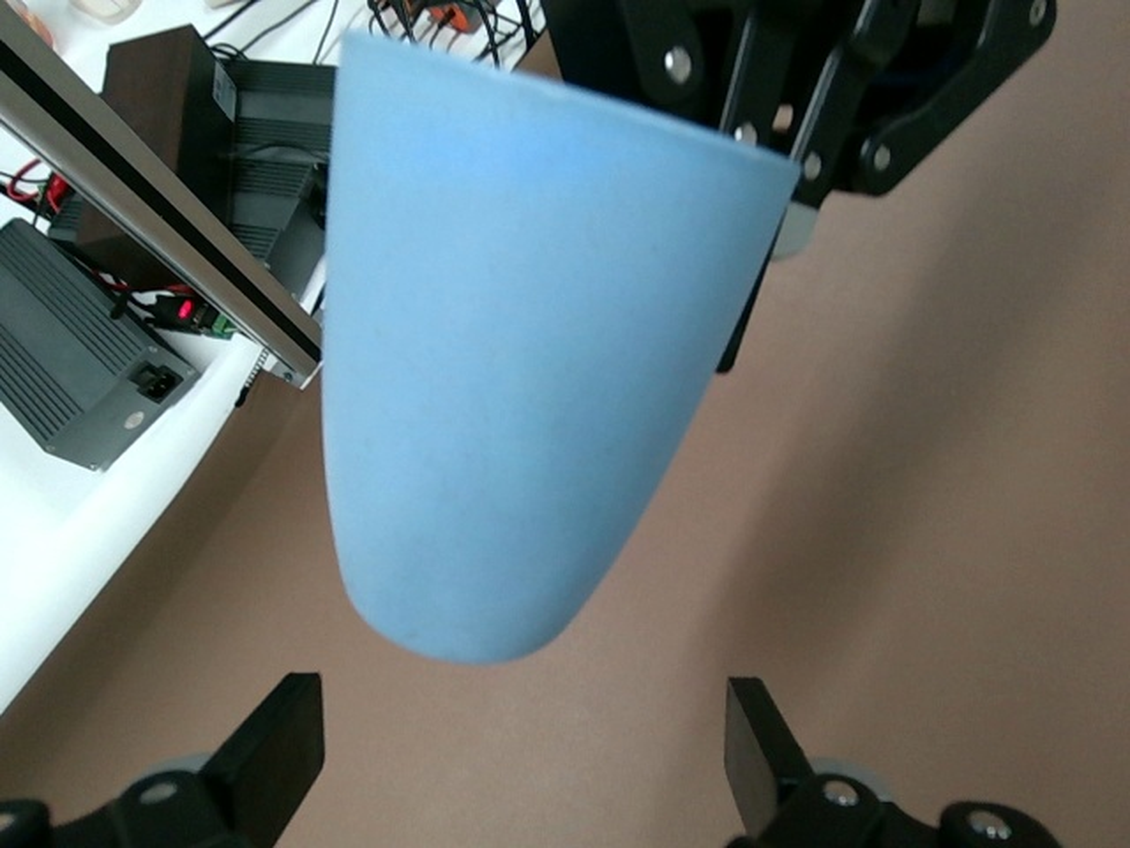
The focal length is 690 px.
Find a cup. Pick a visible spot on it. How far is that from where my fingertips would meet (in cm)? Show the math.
Where the fingertips would meet: at (527, 690), depth ≈ 16.4 cm
Cup: at (512, 354), depth ≈ 11.9 cm
Ahead = object depth − fingertip depth = 11.9 − 16.4 = -4.5 cm
Right of the fingertips ≈ 0.0 cm
Down from the fingertips ≈ -7.6 cm
Straight-line distance = √(ahead² + right² + down²) = √((-4.5)² + 0.0² + (-7.6)²) = 8.8 cm
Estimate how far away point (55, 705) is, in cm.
51.1
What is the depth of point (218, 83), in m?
0.629
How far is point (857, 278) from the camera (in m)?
0.542
